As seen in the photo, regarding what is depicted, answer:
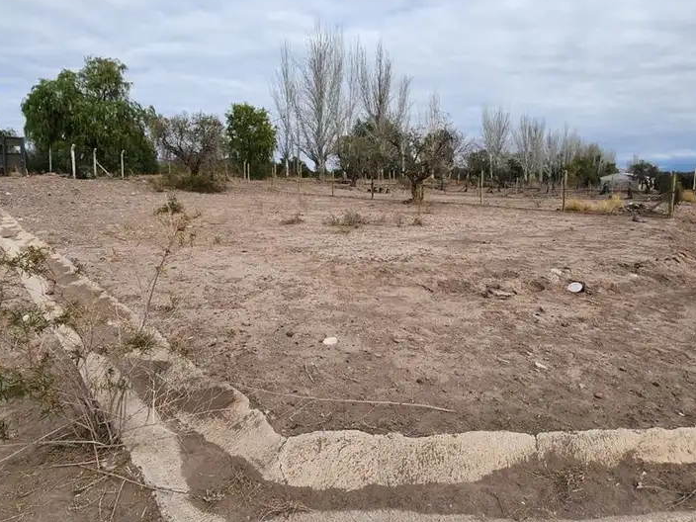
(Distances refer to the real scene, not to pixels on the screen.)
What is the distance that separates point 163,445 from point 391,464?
3.66ft

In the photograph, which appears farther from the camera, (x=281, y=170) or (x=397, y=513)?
(x=281, y=170)

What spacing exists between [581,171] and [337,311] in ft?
131

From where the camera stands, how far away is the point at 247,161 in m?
35.5

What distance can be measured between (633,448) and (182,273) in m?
4.80

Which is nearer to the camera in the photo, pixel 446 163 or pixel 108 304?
pixel 108 304

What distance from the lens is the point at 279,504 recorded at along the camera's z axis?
1.99m

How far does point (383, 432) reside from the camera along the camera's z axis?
8.02ft

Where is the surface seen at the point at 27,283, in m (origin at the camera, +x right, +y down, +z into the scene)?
(-3.44, 0.21, 5.13)

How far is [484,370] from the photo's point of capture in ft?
10.2

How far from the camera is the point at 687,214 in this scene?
14.5 m

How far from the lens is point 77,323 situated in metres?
2.73

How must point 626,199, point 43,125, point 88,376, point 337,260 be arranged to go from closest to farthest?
point 88,376, point 337,260, point 626,199, point 43,125

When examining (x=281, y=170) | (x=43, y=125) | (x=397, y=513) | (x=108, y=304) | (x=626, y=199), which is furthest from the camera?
(x=281, y=170)

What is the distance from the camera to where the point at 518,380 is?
9.71 feet

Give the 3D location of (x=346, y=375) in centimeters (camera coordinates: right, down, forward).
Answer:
(0, 73, 308)

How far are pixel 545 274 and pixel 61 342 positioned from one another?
4855mm

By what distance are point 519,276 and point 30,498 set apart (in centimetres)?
480

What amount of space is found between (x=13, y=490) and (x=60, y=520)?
33 cm

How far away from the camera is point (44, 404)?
98.6 inches

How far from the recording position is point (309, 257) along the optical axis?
6.63m

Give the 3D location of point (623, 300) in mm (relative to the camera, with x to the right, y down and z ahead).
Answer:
(2875, 393, 4713)

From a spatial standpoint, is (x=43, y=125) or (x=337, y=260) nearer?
(x=337, y=260)
